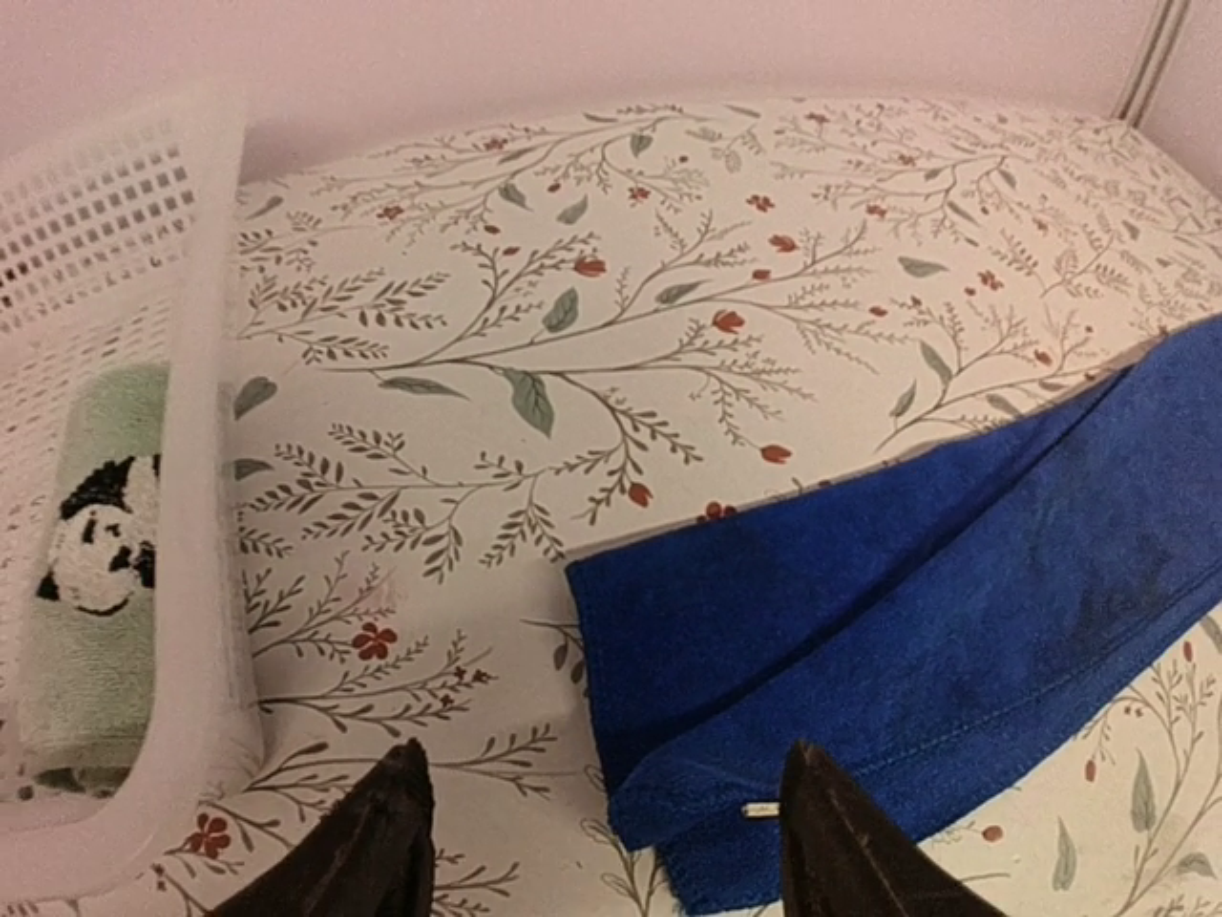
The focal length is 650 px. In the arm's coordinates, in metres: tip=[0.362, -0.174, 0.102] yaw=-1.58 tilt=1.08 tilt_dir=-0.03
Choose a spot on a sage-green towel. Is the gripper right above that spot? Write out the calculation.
Sage-green towel: at (86, 648)
Going straight down, the gripper lands at: (599, 818)
Offset right in the image ≈ -0.138 m
Offset up in the image ≈ 0.021 m
Image right, in the arm's axes = (cos(yaw), sin(yaw)) = (cos(-1.58), sin(-1.58)) = (-0.009, -1.000)
Image up, in the arm's axes = (-sin(yaw), cos(yaw)) = (1.000, -0.009)
Move = offset right * image right + offset up * image up = -0.138 * (-0.009, -1.000) + 0.021 * (1.000, -0.009) = (0.022, 0.138) m
New position = tip + move = (0.362, -0.174) + (0.022, 0.138) = (0.384, -0.036) m
Distance to move = sqrt(0.022^2 + 0.138^2) = 0.140 m
Lined up (within 0.02 m)? 0.140 >= 0.02, so no
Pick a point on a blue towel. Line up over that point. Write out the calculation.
Blue towel: at (930, 616)
Going straight down, the gripper lands at: (599, 818)
Offset right in the image ≈ 0.116 m
Offset up in the image ≈ 0.059 m
Image right, in the arm's axes = (cos(yaw), sin(yaw)) = (cos(-1.58), sin(-1.58)) = (-0.009, -1.000)
Image up, in the arm's axes = (-sin(yaw), cos(yaw)) = (1.000, -0.009)
Move = offset right * image right + offset up * image up = 0.116 * (-0.009, -1.000) + 0.059 * (1.000, -0.009) = (0.058, -0.117) m
New position = tip + move = (0.362, -0.174) + (0.058, -0.117) = (0.420, -0.291) m
Distance to move = sqrt(0.058^2 + (-0.117)^2) = 0.131 m
Lined up before the move (within 0.02 m)? 0.131 >= 0.02, so no
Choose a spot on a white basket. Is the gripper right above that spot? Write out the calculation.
White basket: at (117, 214)
Going straight down, the gripper lands at: (599, 818)
Offset right in the image ≈ -0.262 m
Offset up in the image ≈ 0.248 m
Image right, in the arm's axes = (cos(yaw), sin(yaw)) = (cos(-1.58), sin(-1.58)) = (-0.009, -1.000)
Image up, in the arm's axes = (-sin(yaw), cos(yaw)) = (1.000, -0.009)
Move = offset right * image right + offset up * image up = -0.262 * (-0.009, -1.000) + 0.248 * (1.000, -0.009) = (0.250, 0.260) m
New position = tip + move = (0.362, -0.174) + (0.250, 0.260) = (0.612, 0.086) m
Distance to move = sqrt(0.250^2 + 0.260^2) = 0.361 m
Lined up (within 0.02 m)? 0.361 >= 0.02, so no
